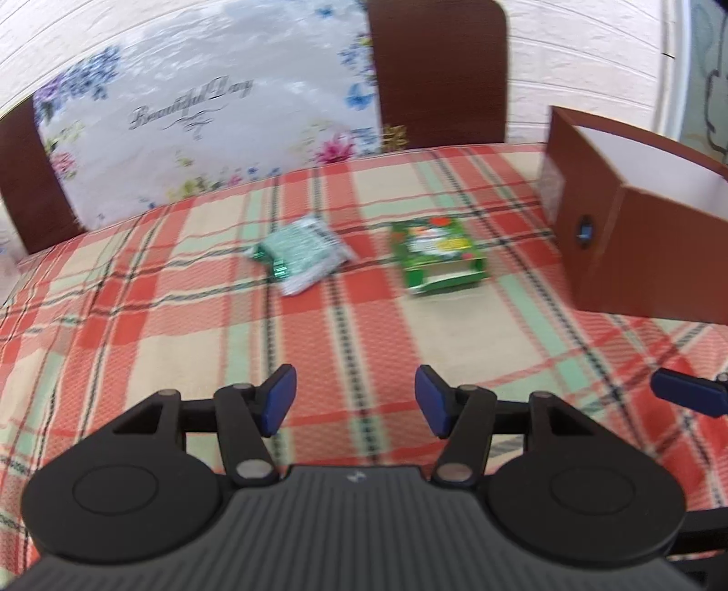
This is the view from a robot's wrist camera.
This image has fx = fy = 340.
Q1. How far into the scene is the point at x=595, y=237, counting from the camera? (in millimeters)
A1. Around 179 mm

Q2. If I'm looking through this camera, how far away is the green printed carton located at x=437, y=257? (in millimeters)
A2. Around 232 mm

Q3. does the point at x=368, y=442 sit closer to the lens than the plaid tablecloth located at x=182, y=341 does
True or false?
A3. True

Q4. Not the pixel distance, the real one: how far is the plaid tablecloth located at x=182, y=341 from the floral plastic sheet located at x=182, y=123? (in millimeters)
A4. Around 296 mm

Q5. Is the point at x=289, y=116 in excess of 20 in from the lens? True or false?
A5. False

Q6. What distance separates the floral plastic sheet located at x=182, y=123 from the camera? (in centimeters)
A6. Around 34.9 cm

